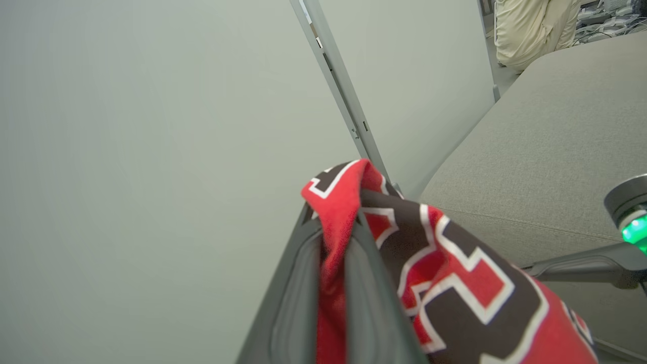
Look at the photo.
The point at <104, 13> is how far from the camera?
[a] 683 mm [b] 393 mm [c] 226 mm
b
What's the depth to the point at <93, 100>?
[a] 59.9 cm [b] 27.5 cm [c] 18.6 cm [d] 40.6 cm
d
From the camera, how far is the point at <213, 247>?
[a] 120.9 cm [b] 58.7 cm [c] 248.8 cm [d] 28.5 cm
b
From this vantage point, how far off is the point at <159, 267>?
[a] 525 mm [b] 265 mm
a
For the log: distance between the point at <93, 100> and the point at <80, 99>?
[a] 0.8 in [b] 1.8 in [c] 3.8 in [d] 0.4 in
a
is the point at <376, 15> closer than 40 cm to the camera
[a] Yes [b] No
b
